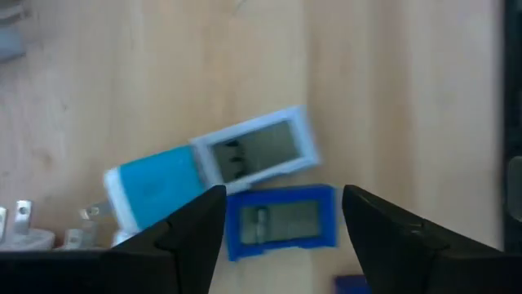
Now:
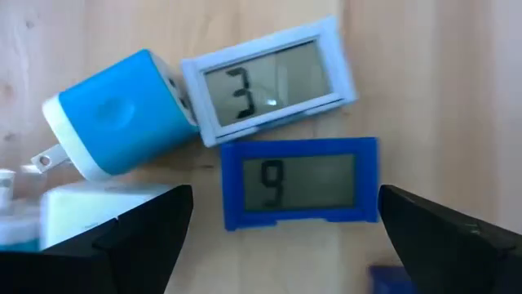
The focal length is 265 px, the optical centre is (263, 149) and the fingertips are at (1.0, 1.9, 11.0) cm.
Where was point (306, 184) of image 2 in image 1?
[285, 223]
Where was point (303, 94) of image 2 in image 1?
[280, 158]
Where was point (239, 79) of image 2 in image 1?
[235, 149]
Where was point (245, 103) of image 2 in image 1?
[240, 166]
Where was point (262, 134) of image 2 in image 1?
[252, 188]
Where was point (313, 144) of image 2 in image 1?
[289, 193]
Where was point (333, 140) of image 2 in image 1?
[303, 190]
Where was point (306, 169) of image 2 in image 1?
[285, 213]
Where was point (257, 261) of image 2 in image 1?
[252, 282]
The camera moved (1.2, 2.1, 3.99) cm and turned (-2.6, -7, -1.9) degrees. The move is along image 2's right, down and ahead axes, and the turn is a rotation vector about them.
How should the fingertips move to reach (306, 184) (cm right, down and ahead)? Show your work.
Match in image 1: (285, 223)
Lens distortion: small
Without the rotation = (285, 223) rotated by (2.6, 7, 1.9) degrees = (315, 213)
Disparity in y = 213 - 184 = 29 px
Pixels from centre = 213 - 149 = 64 px
Depth = (focal length * move down - pixels from centre * move ahead) / disparity = (265 * 2.1 - 64 * 3.99) / 29 = (556.5 - 255.36) / 29 = 301.14 / 29 = 10.4 cm
Right of the camera = (x - centre x) * depth / focal length = (306 - 263) * 10.4 / 265 = 1.7 cm
Down from the camera = (y - centre y) * depth / focal length = (184 - 149) * 10.4 / 265 = 1.4 cm
From the fingertips = (right, down, depth) - fingertips = (1.7, 1.4, 10.4) - (1.0, 1.9, 11.0) = (0.7, -0.5, -0.6) cm
Is that point where the fingertips would close? yes
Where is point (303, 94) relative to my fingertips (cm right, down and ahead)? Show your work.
Match in image 1: (280, 158)
Lens distortion: small
Without the rotation = (280, 158) rotated by (2.6, 7, 1.9) degrees = (313, 147)
Disparity in y = 147 - 94 = 53 px
Pixels from centre = 147 - 149 = -2 px
Depth = (focal length * move down - pixels from centre * move ahead) / disparity = (265 * 2.1 - (-2) * 3.99) / 53 = (556.5 - (-7.98)) / 53 = 564.48 / 53 = 10.7 cm
Right of the camera = (x - centre x) * depth / focal length = (303 - 263) * 10.7 / 265 = 1.6 cm
Down from the camera = (y - centre y) * depth / focal length = (94 - 149) * 10.7 / 265 = -2.2 cm
From the fingertips = (right, down, depth) - fingertips = (1.6, -2.2, 10.7) - (1.0, 1.9, 11.0) = (0.6, -4.1, -0.3) cm
Is that point where the fingertips would close? no
